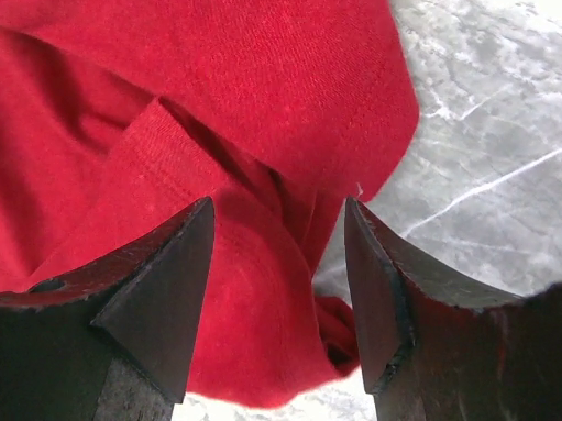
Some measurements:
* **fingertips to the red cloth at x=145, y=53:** 0.080 m
